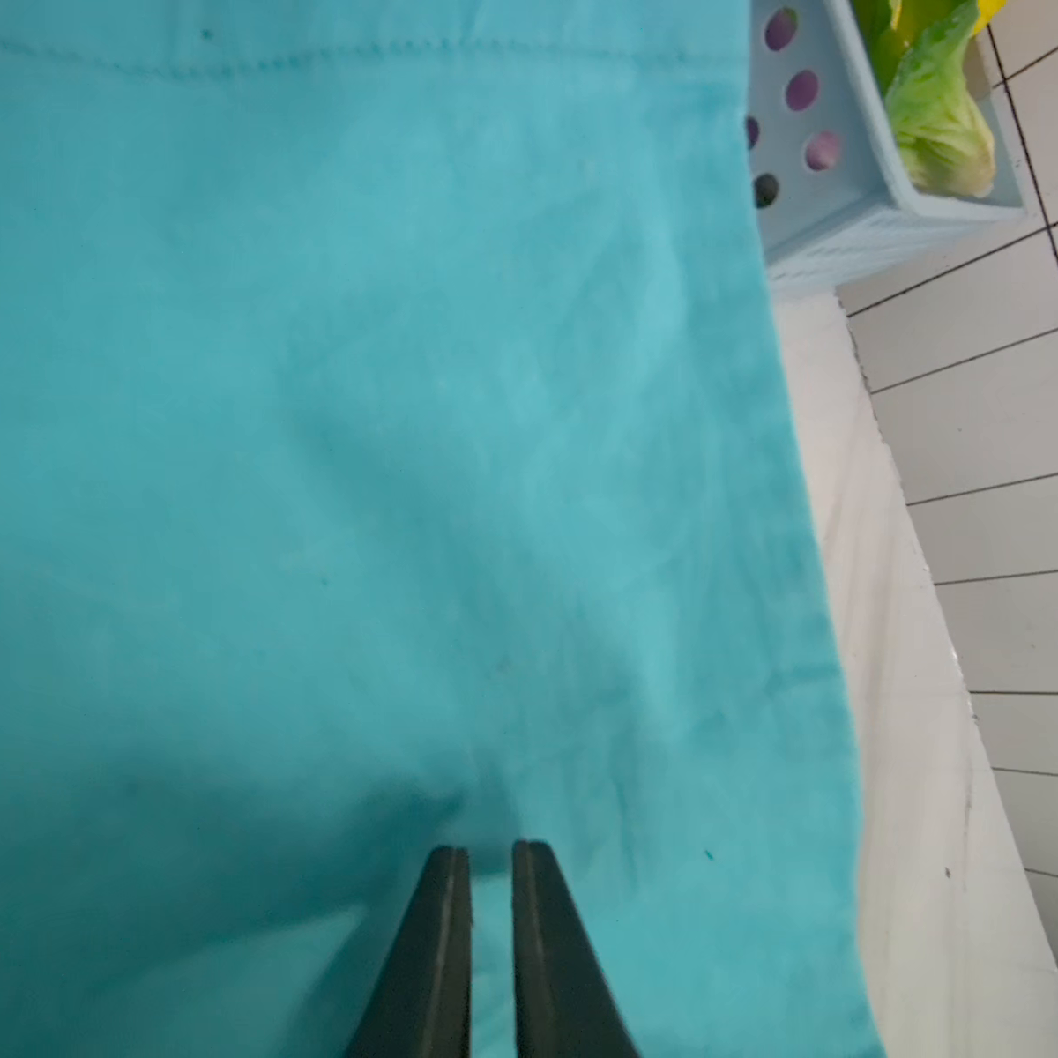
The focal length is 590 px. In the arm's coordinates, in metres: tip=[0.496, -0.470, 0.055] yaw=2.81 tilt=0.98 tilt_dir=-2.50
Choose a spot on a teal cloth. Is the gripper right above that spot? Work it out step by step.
Teal cloth: pixel (209, 523)
Spot straight below the gripper: (465, 863)
Gap right in the picture ≈ -0.046 m
Gap up in the picture ≈ 0.044 m
Picture right, in the arm's axes = (cos(yaw), sin(yaw)) = (cos(2.81), sin(2.81)) = (-0.946, 0.326)
Picture up, in the arm's axes = (-sin(yaw), cos(yaw)) = (-0.326, -0.946)
Move = gap right × picture right + gap up × picture up = -0.046 × (-0.946, 0.326) + 0.044 × (-0.326, -0.946) = (0.029, -0.057) m
New position = tip + move = (0.496, -0.470) + (0.029, -0.057) = (0.525, -0.527) m
Distance to move = √(0.029² + (-0.057)²) = 0.064 m
Lined up (within 0.02 m)? 0.064 ≥ 0.02, so no
